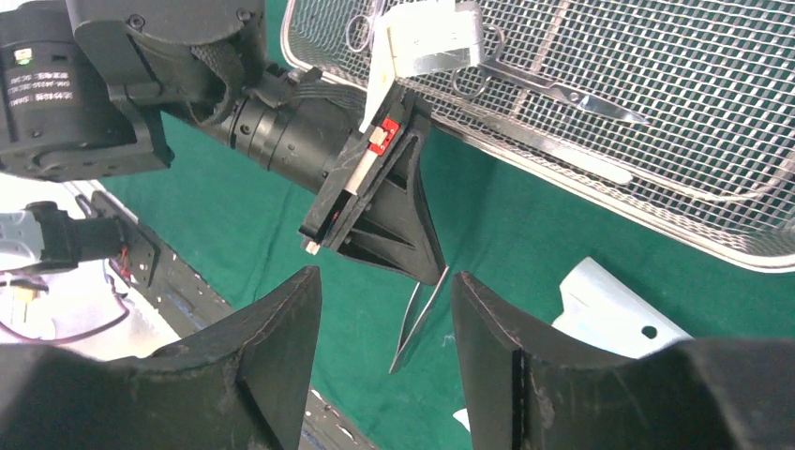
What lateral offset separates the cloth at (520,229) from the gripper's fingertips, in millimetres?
97 mm right

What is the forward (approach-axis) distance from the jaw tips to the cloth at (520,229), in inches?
4.3 in

